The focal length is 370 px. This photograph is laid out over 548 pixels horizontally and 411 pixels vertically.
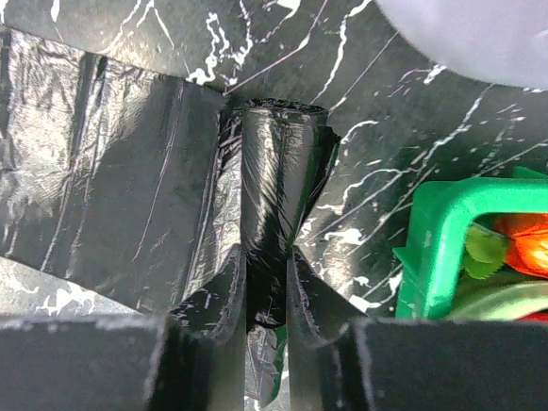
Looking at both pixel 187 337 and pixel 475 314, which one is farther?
pixel 475 314

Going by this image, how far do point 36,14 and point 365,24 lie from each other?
15.4 centimetres

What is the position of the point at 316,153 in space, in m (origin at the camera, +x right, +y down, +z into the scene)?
(0.013, -0.016, 0.116)

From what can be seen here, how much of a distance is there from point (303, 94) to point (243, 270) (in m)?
0.106

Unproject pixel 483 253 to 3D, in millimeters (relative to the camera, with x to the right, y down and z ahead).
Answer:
(99, 23, 174)

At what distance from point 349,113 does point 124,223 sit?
5.28 inches

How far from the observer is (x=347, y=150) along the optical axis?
0.195 m

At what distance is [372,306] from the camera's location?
22.6 cm

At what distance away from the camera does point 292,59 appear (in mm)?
180

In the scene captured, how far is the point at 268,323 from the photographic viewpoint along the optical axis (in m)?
0.131

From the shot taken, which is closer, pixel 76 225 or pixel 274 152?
pixel 274 152

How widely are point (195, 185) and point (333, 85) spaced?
8.8 centimetres

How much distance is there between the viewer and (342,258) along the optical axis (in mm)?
215

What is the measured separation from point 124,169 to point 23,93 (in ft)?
0.193

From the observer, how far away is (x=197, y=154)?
0.192m

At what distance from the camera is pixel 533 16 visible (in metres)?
0.126

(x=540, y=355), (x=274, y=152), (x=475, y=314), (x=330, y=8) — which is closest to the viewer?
(x=540, y=355)

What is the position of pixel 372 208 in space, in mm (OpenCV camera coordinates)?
(55, 2, 206)

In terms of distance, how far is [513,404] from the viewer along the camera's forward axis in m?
0.029

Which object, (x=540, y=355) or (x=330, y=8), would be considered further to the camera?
(x=330, y=8)

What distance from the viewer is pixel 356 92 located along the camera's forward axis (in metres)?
0.186

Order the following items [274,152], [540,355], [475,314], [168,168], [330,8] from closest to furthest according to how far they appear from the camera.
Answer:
1. [540,355]
2. [274,152]
3. [475,314]
4. [330,8]
5. [168,168]

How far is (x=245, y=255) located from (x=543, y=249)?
5.25 inches
